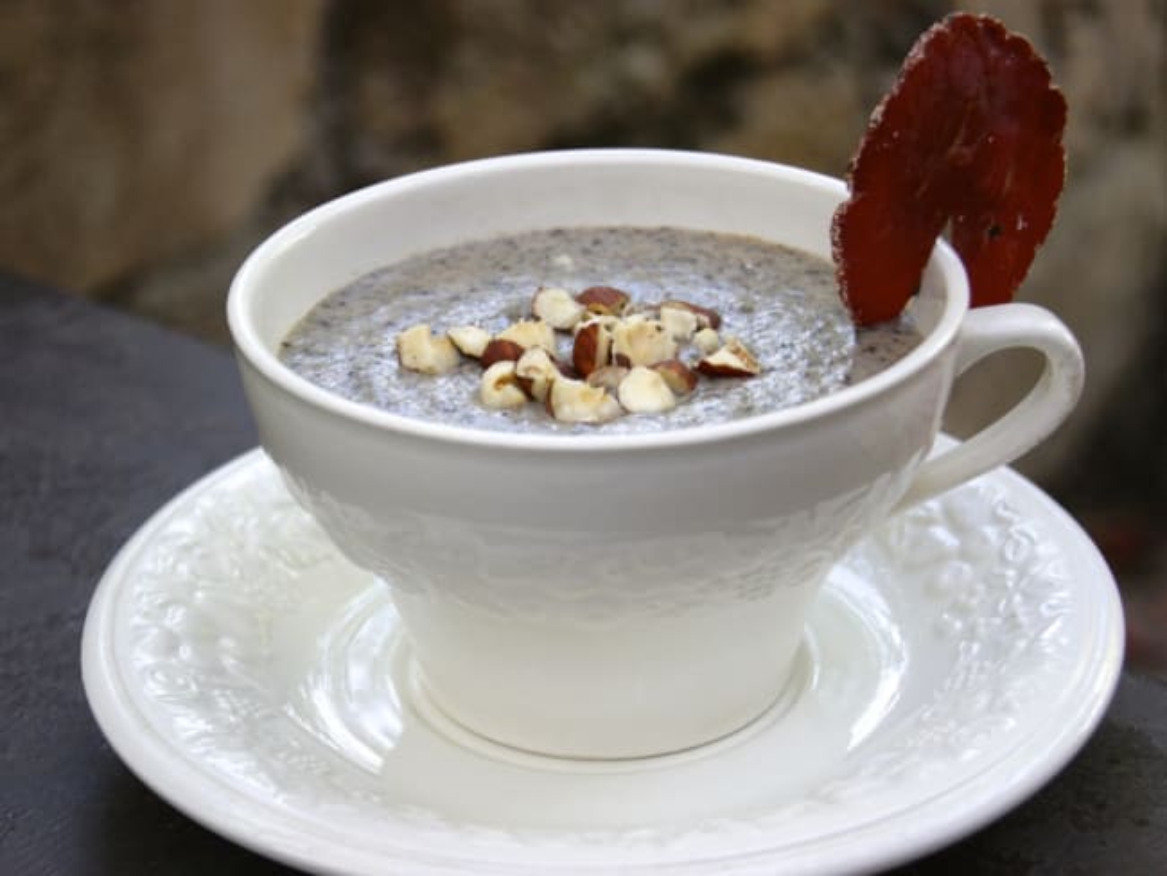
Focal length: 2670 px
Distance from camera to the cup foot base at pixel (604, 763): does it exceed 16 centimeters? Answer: Yes
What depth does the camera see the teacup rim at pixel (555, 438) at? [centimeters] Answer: The teacup rim at pixel (555, 438) lies at roughly 33.9 centimeters from the camera.
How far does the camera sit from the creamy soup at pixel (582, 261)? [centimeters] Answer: Along the camera's viewing axis, the creamy soup at pixel (582, 261) is 42.2 centimeters out.
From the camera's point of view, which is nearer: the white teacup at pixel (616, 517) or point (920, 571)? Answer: Comparing the white teacup at pixel (616, 517) and point (920, 571), the smaller distance from the camera belongs to the white teacup at pixel (616, 517).
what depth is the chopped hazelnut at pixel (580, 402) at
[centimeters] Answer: From where the picture was taken, the chopped hazelnut at pixel (580, 402) is about 36.3 centimeters away.
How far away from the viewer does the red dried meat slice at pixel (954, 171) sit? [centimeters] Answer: From the viewpoint of this photo, the red dried meat slice at pixel (954, 171) is 38.4 centimeters away.
